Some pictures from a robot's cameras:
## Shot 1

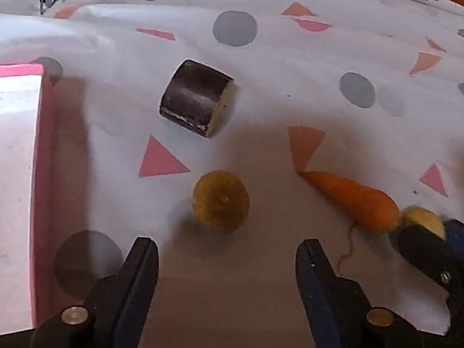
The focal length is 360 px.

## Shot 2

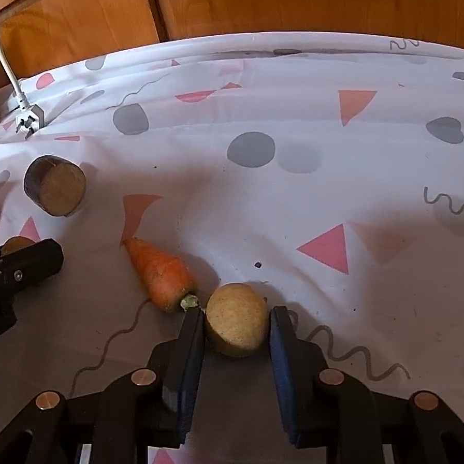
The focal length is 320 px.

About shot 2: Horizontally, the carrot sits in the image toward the left.
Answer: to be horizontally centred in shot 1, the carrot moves left.
